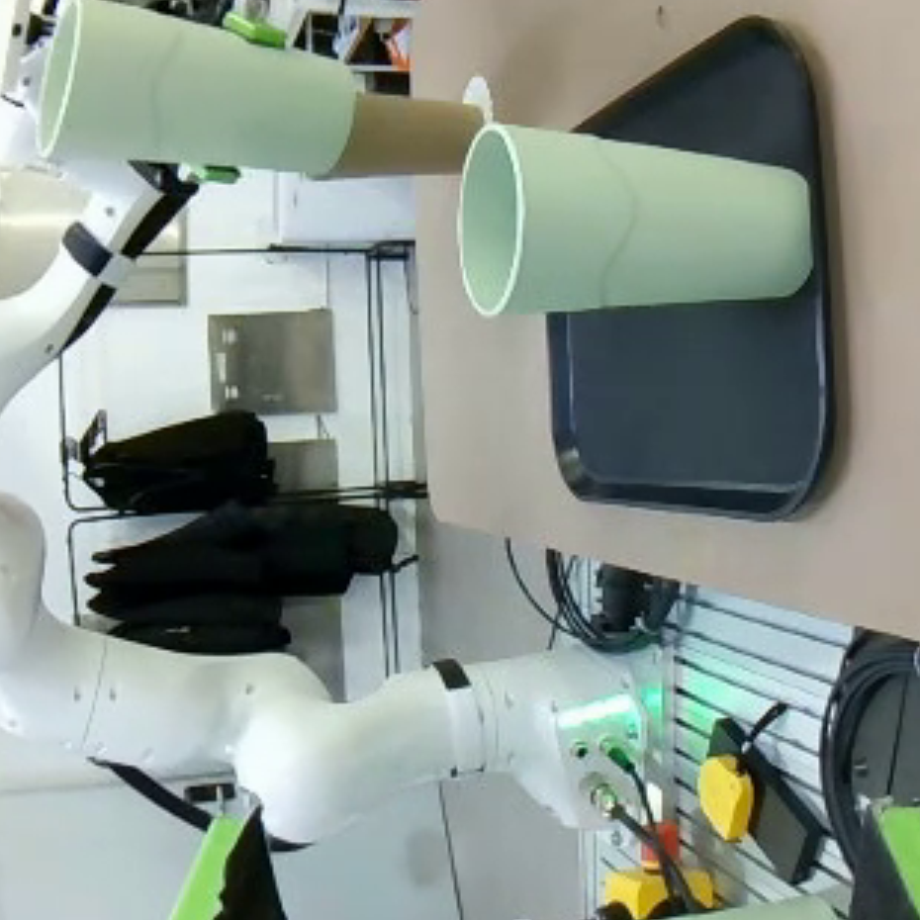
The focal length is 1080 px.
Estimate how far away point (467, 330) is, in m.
1.022
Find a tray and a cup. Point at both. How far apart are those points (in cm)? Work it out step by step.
Tray: pixel (690, 408), depth ≈ 63.4 cm
Cup: pixel (577, 221), depth ≈ 44.1 cm
Gap in the image plane ≈ 9.3 cm
Depth gap = 63.4 − 44.1 = 19.3 cm
Distance = √(gap in the image plane² + depth gap²) = √(9.3² + 19.3²) = 21.4 cm
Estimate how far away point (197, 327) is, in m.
3.974
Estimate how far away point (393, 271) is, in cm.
430.4
